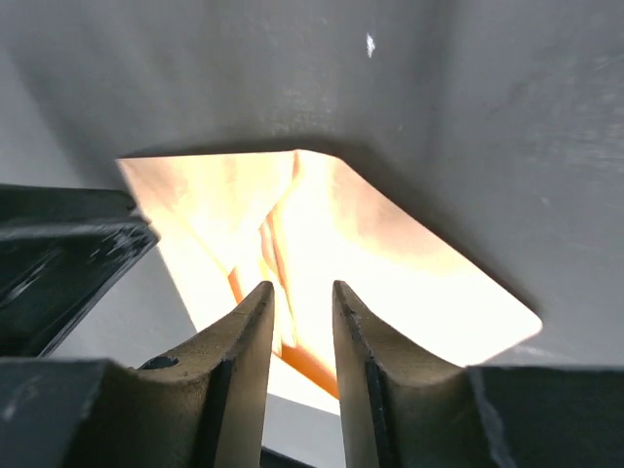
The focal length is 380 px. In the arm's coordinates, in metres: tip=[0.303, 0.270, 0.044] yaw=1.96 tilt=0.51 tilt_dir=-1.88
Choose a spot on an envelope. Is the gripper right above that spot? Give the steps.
Envelope: pixel (293, 219)
Where the gripper would land: (332, 246)
Error right in the image: about -0.019 m
Error up in the image: about 0.010 m
Image right, in the arm's axes = (cos(yaw), sin(yaw)) = (cos(1.96), sin(1.96)) = (-0.379, 0.925)
Image up, in the arm's axes = (-sin(yaw), cos(yaw)) = (-0.925, -0.379)
Move = error right * image right + error up * image up = -0.019 * (-0.379, 0.925) + 0.010 * (-0.925, -0.379) = (-0.002, -0.021) m
New position = tip + move = (0.303, 0.270) + (-0.002, -0.021) = (0.301, 0.249) m
Length of the move = sqrt((-0.002)^2 + (-0.021)^2) = 0.021 m
Lined up (within 0.02 m)? 0.021 >= 0.02, so no
